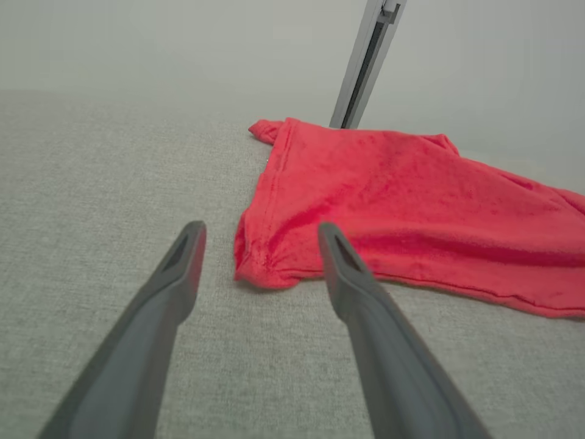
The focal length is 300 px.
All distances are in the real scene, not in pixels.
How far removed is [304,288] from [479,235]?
13.1 cm

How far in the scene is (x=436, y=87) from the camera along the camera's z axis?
0.675 meters

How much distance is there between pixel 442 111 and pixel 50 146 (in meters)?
0.759

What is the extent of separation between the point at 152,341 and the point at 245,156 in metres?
0.245

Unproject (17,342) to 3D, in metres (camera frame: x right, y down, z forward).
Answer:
(-0.130, 0.059, 0.130)

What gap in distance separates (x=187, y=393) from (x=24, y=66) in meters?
0.798

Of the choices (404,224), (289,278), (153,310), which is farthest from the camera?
(404,224)

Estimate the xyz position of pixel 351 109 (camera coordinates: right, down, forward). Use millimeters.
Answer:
(142, -265, 717)

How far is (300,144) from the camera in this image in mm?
298

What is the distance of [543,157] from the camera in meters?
0.797

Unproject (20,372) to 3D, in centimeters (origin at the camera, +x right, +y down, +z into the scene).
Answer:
(-12.1, 6.8, 12.2)

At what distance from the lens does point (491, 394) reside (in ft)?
0.537

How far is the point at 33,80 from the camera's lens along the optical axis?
0.591 metres

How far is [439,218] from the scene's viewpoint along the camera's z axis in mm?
235

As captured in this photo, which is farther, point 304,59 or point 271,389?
point 304,59

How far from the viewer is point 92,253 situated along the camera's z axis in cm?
17.2

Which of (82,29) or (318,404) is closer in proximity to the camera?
(318,404)

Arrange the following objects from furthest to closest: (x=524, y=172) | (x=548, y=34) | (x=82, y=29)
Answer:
(x=548, y=34) → (x=82, y=29) → (x=524, y=172)

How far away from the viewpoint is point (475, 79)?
0.663 meters

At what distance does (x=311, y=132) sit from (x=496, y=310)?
21.9 cm

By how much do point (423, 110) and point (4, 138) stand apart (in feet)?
2.486

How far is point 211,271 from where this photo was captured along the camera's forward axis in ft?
0.589

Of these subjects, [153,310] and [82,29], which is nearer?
[153,310]
